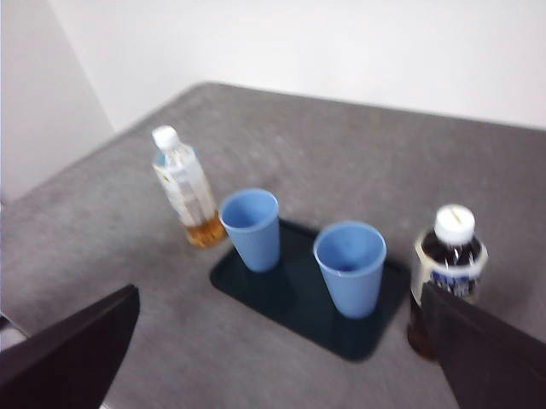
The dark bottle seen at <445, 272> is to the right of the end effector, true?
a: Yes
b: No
a: Yes
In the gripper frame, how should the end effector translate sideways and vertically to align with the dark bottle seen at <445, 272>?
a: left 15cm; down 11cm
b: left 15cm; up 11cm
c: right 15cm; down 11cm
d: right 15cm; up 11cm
c: right 15cm; down 11cm
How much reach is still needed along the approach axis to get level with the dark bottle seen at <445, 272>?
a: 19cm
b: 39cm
a: 19cm
